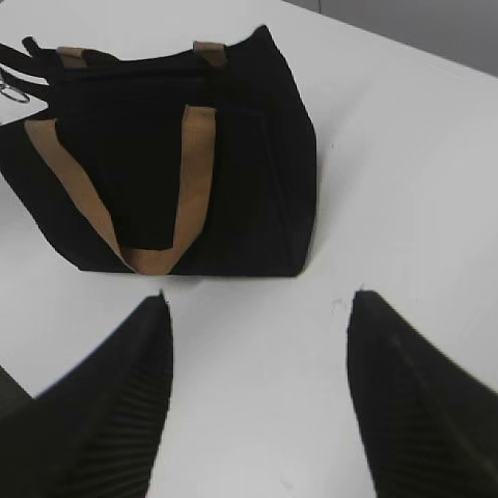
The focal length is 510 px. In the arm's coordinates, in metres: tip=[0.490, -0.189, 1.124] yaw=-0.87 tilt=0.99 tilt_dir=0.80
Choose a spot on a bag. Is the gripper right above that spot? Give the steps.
Bag: pixel (233, 156)
Where the gripper would land: (319, 482)
Error right in the picture: about -0.044 m
Error up in the picture: about 0.218 m
Picture right, in the arm's axes = (cos(yaw), sin(yaw)) = (cos(-0.87), sin(-0.87)) = (0.645, -0.764)
Picture up, in the arm's axes = (-sin(yaw), cos(yaw)) = (0.764, 0.645)
Move = error right * picture right + error up * picture up = -0.044 * (0.645, -0.764) + 0.218 * (0.764, 0.645) = (0.138, 0.174) m
Target = tip + move = (0.490, -0.189) + (0.138, 0.174) = (0.628, -0.015) m
Distance to move = sqrt(0.138^2 + 0.174^2) = 0.222 m
Lined up (within 0.02 m)? 0.222 >= 0.02, so no
